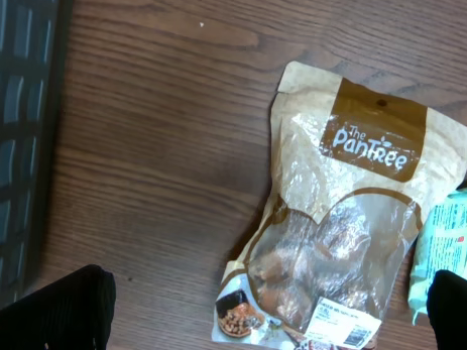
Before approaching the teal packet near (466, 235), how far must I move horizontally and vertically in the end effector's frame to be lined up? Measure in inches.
The gripper should go 6.1 in to the right and 3.4 in down.

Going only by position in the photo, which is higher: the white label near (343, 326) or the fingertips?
In the photo, the fingertips appear higher than the white label near (343, 326).

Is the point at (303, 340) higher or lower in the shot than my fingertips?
The point at (303, 340) is lower in the shot.

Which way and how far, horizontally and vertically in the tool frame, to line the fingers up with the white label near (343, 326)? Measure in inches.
The sideways and vertical offset from the gripper's axis to the white label near (343, 326) is 2.3 in to the right and 5.7 in down.

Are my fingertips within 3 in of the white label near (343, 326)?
No.

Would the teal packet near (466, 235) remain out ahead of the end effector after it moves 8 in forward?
No.

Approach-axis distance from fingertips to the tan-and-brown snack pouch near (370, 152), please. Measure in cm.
The tan-and-brown snack pouch near (370, 152): 14.3 cm.

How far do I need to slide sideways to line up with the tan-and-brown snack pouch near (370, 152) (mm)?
74 mm to the right, roughly.

